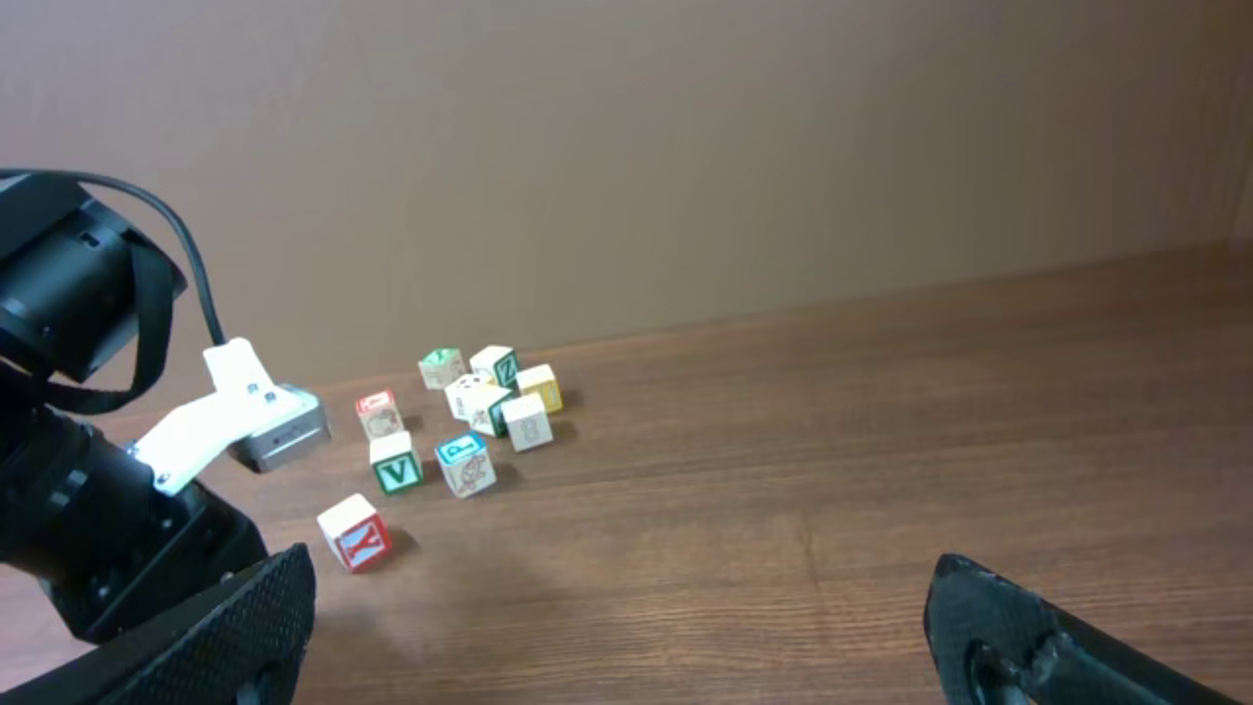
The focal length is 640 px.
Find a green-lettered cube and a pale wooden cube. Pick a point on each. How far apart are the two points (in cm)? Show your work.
Green-lettered cube: pixel (394, 457), depth ≈ 45.4 cm
Pale wooden cube: pixel (463, 459), depth ≈ 43.1 cm
Difference in the image plane ≈ 5.5 cm
Depth difference = 45.4 − 43.1 = 2.3 cm
Straight-line distance = √(difference in the image plane² + depth difference²) = √(5.5² + 2.3²) = 6.0 cm
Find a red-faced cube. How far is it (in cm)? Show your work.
Location: (349, 521)
Edges: (339, 505), (373, 562)
Apparent size = √((373 − 339)² + (562 − 505)²) = 66 px
Actual size ≈ 4.1 cm
Distance from the camera = focal length × actual size ÷ apparent size = 640 × 4.1 ÷ 66 = 39.8 cm
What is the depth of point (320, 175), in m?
0.583
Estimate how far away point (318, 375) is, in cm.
68.1
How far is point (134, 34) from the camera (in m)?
0.533
